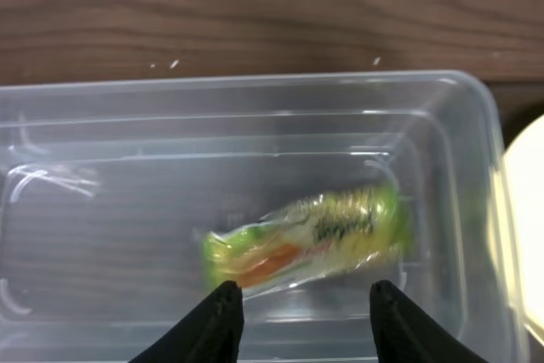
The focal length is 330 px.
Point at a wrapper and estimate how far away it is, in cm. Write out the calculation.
Location: (335, 233)
Edge pixels: (206, 264), (407, 215)
Size in the image = sqrt((407 - 206)^2 + (264 - 215)^2) = 207 px
Physical size: about 14.0 cm
Depth = focal length * physical size / size in the image = 330 * 14.0 / 207 = 22.3 cm
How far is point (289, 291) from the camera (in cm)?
22.1
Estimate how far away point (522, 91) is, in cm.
24.6
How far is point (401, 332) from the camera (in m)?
0.07
